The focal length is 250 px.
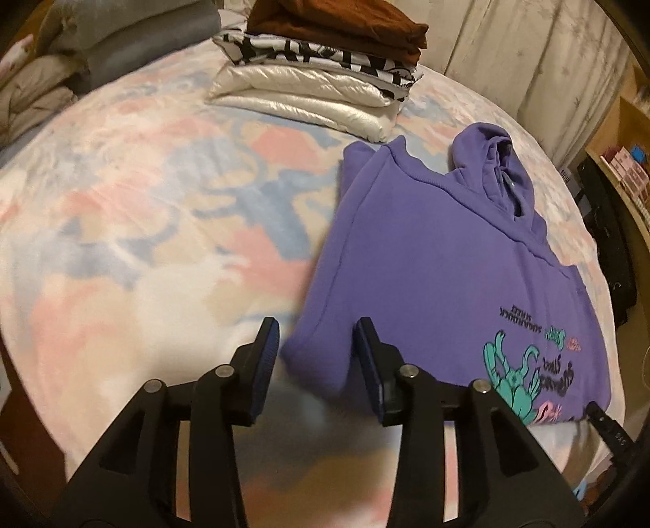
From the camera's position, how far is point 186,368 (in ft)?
0.469

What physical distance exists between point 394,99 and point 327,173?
0.602ft

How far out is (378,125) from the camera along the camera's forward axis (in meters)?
0.337

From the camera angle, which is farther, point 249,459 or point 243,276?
point 243,276

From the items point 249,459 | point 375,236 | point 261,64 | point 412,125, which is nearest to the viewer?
point 249,459

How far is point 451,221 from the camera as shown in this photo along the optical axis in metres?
0.229

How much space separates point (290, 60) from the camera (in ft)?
0.908

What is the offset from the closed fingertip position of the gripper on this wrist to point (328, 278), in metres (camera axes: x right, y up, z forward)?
(0.006, 0.024, 0.015)

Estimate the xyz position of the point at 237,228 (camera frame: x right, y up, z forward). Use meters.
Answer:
(-0.072, 0.027, 0.214)

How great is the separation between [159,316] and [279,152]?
22.6 centimetres

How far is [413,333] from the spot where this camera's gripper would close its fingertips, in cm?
7.3

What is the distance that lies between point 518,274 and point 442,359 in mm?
158

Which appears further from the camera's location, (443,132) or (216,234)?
(443,132)

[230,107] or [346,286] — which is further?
[230,107]

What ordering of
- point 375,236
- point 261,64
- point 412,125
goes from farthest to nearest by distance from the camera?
point 412,125
point 261,64
point 375,236

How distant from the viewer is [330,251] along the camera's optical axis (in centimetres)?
15.8

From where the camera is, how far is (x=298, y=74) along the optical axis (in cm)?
29.0

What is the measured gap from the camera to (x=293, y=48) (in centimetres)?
26.2

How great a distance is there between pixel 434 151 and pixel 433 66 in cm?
123.2

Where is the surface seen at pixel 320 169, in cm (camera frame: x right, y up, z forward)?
(0.2, 10.5, 28.5)

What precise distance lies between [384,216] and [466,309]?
0.343 feet

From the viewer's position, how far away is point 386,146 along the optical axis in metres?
0.255

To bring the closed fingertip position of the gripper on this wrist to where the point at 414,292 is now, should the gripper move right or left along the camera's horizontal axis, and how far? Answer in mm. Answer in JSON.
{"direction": "right", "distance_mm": 71}

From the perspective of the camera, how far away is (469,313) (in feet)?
0.590

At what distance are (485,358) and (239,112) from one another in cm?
42.6

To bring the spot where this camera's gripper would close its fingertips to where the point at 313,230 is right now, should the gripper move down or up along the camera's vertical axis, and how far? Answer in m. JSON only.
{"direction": "up", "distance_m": 0.062}

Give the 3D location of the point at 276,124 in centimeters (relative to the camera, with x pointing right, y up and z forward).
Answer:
(-6.1, 19.2, 32.0)
